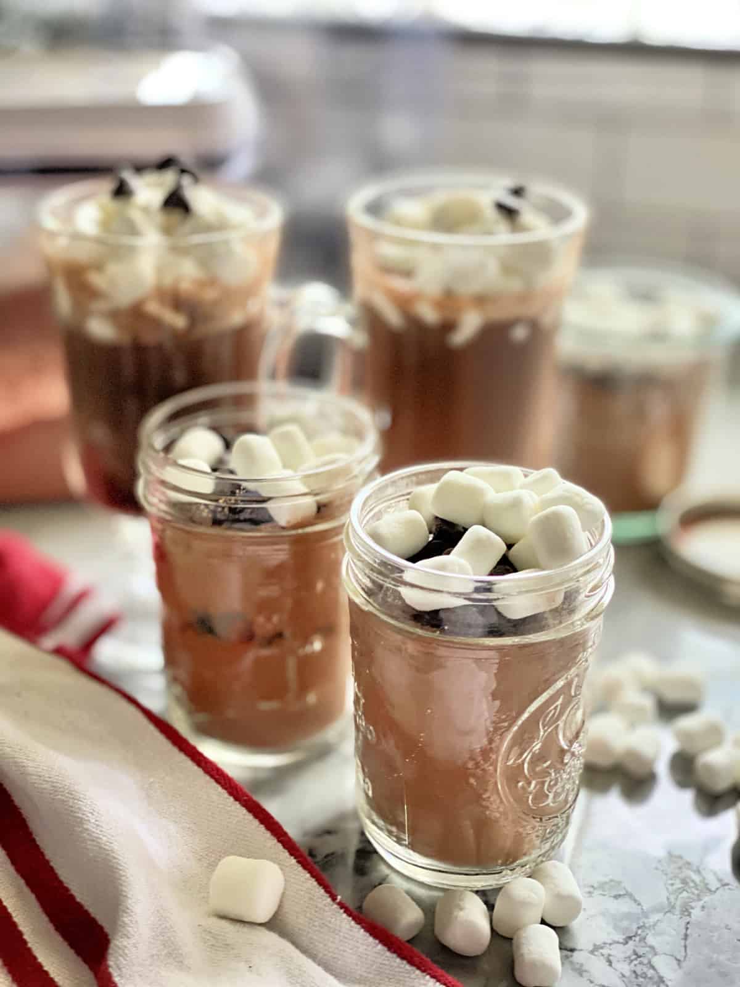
the clear glass mason jar near 468,702 end-to-end length ... 4 in
the hot chocolate near 151,301 width, estimated ... 3 in
the hot chocolate near 151,301 measured length ... 4 in
the mini marshmallow near 246,889 / the whipped cream topping near 161,205 distance ... 8 in
measured depth of the hot chocolate near 151,301 ... 21 in
